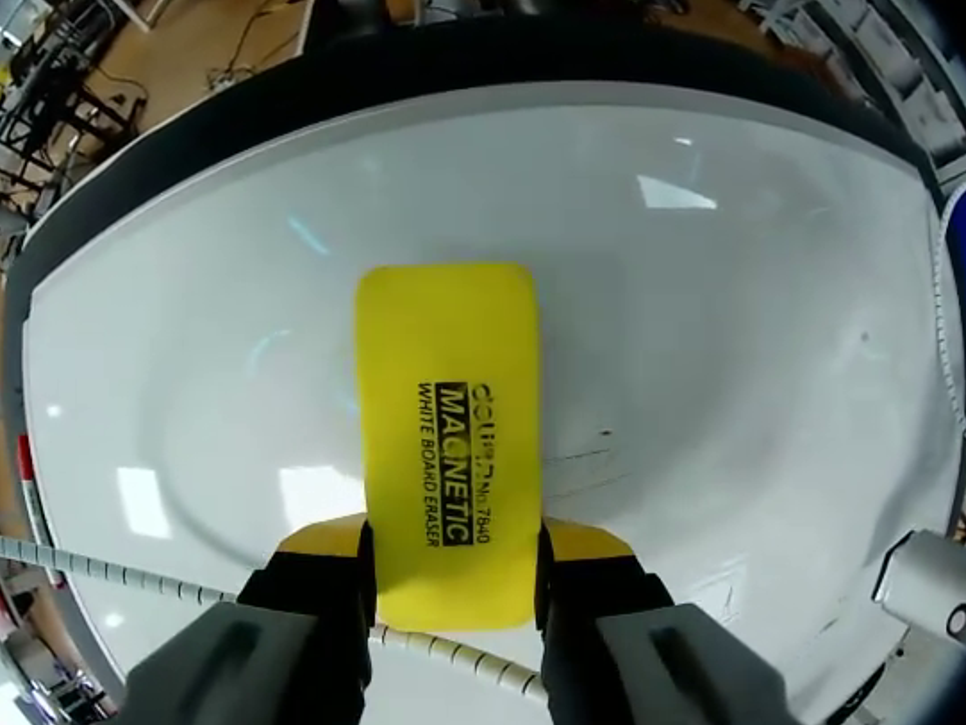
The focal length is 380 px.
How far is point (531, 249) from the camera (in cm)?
12.5
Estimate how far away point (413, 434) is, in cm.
8.9
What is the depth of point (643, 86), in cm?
12.4
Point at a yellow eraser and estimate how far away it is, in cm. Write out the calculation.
Pixel: (443, 333)
Edge pixels: (364, 448), (538, 446)
Size in pixels = √((538 - 364)² + (448 - 446)²) = 174 px
True size ≈ 4.3 cm
Depth = focal length · true size / size in pixels = 380 · 4.3 / 174 = 9.4 cm
